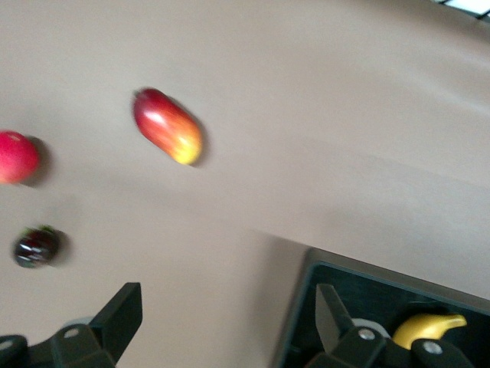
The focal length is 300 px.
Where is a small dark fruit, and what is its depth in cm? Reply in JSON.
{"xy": [36, 246], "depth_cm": 44.0}
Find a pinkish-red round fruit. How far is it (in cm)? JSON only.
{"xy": [15, 156], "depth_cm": 42.4}
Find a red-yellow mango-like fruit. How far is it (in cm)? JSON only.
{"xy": [167, 125], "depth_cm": 39.8}
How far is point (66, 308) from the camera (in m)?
0.488
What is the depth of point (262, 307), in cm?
45.7
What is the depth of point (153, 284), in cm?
47.1
